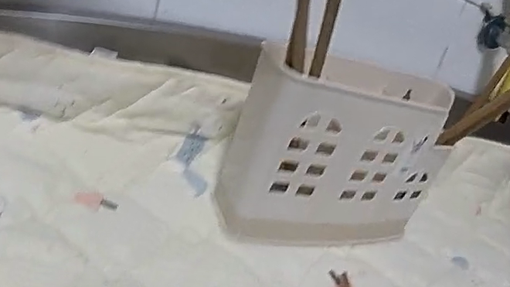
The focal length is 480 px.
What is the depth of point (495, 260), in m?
0.437
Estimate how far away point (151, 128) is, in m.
0.421
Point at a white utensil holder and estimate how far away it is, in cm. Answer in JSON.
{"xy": [336, 158], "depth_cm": 33.5}
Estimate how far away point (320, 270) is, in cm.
36.7
